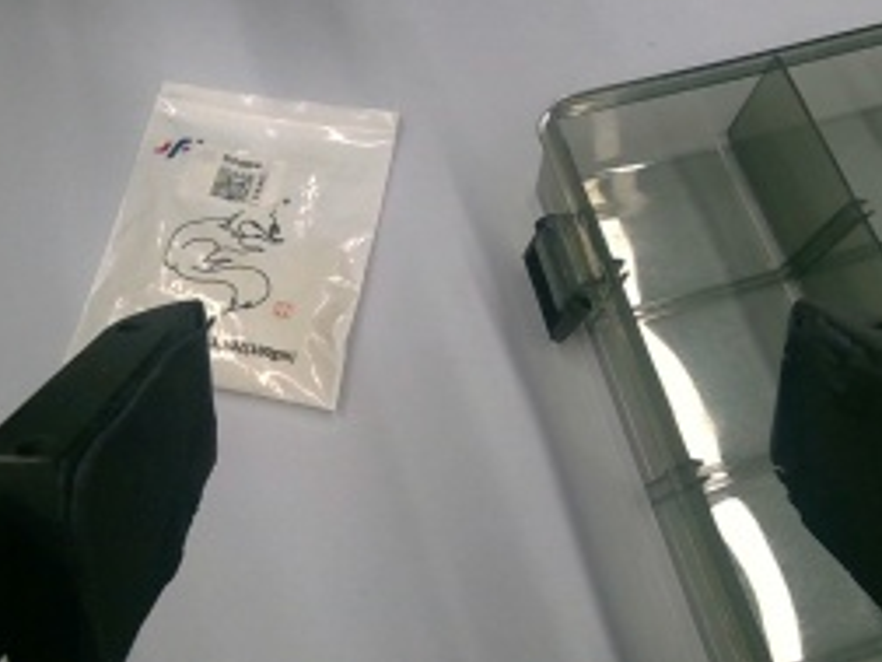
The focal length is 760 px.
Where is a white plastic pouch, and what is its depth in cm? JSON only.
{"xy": [243, 232], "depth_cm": 22.4}
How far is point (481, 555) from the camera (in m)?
0.19
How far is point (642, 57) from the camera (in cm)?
25.0
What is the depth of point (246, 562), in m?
0.19
